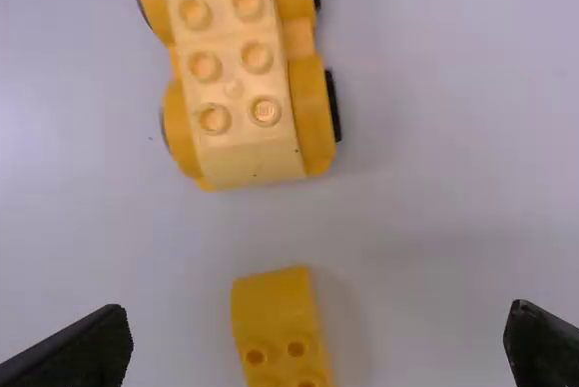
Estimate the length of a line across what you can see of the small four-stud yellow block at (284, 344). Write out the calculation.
True size ≈ 3.2 cm
Opposite edges: (240, 355), (320, 336)
Apparent size = √((320 − 240)² + (355 − 336)²) = 82 px
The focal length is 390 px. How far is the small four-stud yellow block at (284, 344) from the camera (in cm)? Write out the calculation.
Depth = focal length × true size ÷ apparent size = 390 × 3.2 ÷ 82 = 15.2 cm
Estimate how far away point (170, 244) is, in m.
0.172
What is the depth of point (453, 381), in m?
0.172
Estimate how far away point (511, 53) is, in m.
0.157
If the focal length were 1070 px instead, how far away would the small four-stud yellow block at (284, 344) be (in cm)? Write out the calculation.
Depth = focal length × true size ÷ apparent size = 1070 × 3.2 ÷ 82 = 41.8 cm
